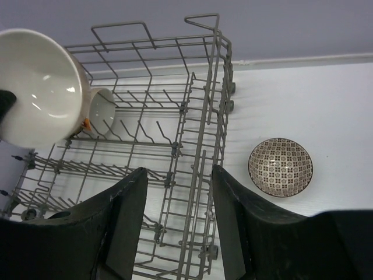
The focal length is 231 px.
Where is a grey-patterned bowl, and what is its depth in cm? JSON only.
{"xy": [280, 166], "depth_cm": 48.9}
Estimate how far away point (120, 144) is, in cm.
58.5
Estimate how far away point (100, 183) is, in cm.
56.7
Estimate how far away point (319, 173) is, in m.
0.469
